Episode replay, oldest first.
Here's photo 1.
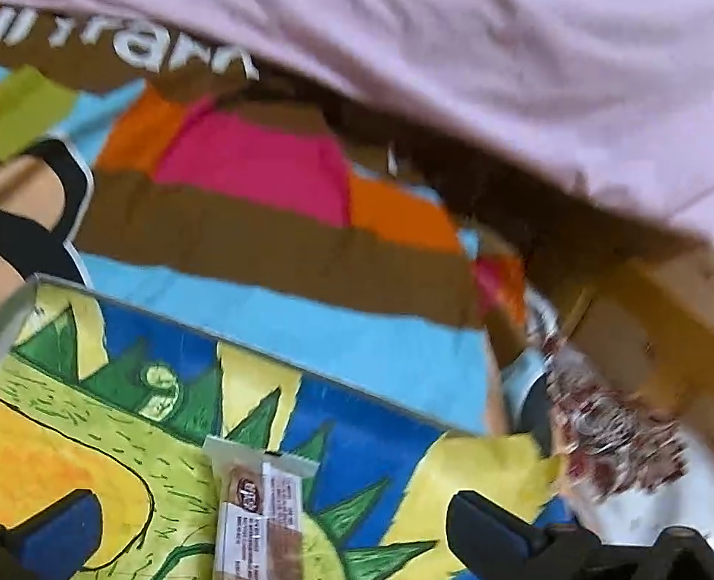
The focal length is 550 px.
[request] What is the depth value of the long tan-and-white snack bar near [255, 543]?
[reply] 21.2cm.
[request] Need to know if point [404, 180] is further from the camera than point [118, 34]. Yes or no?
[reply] Yes.
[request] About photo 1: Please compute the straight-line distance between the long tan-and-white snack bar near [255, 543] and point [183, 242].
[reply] 21.3cm.
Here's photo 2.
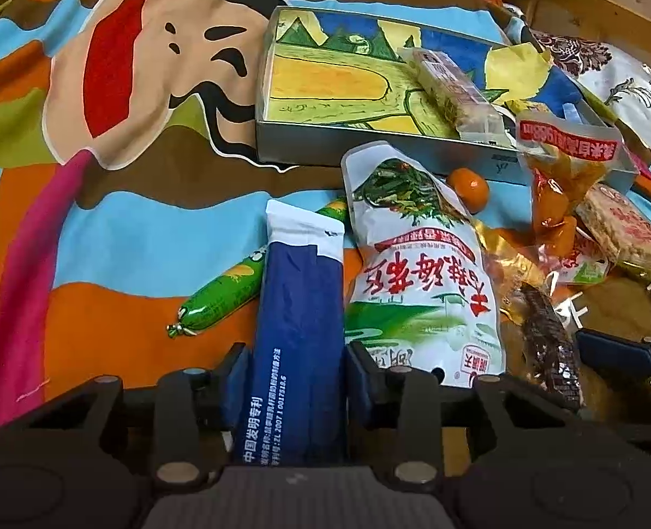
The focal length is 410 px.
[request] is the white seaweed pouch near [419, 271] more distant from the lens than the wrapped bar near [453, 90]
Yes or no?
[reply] No.
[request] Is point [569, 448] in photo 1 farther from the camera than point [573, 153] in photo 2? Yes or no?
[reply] Yes.
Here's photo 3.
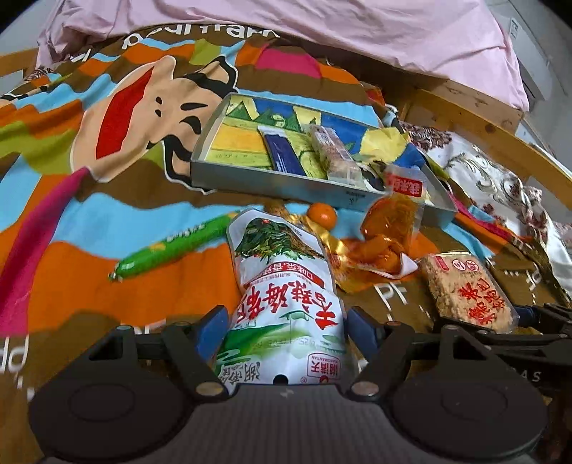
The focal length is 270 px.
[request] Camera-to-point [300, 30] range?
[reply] 50.2cm.
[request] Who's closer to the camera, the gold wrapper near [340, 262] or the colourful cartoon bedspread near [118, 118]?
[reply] The gold wrapper.
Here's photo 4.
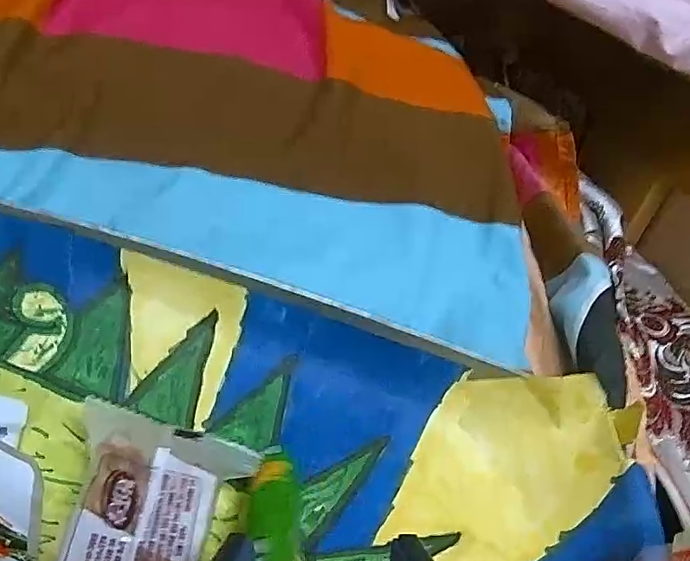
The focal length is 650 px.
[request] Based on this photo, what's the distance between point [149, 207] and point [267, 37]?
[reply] 12.1cm.
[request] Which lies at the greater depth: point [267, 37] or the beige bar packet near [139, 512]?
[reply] Point [267, 37].
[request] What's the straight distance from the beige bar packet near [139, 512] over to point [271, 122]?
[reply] 21.0cm.
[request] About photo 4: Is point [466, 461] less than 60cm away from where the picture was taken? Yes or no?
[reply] Yes.
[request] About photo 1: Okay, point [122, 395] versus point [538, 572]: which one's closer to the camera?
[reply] Point [538, 572].
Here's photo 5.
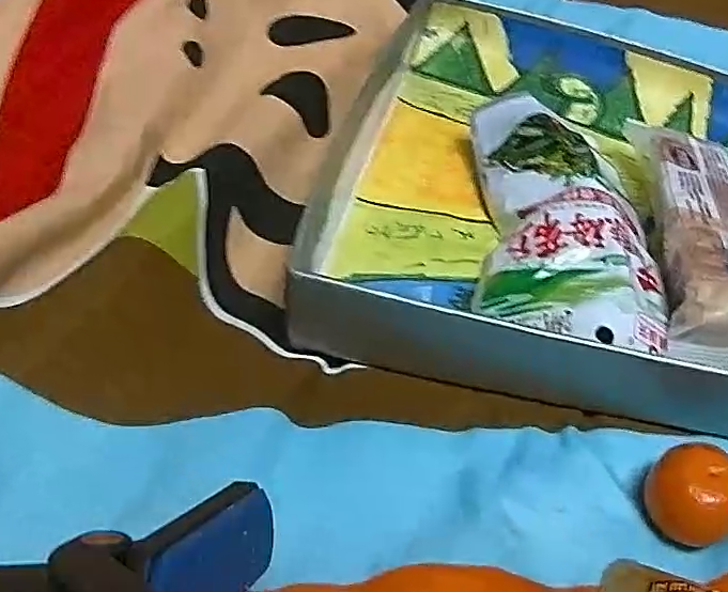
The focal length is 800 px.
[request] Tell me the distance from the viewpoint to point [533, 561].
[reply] 21.0cm.
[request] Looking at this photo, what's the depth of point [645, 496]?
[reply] 24.0cm.
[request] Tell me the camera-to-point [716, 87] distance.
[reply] 42.0cm.
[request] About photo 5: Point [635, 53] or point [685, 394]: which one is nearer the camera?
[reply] Point [685, 394].
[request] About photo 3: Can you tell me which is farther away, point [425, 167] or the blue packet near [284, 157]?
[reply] Point [425, 167].
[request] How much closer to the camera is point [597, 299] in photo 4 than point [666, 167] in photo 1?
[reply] 17.0cm.
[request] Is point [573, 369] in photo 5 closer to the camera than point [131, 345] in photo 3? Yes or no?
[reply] No.
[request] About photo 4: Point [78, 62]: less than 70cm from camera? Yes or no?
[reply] Yes.
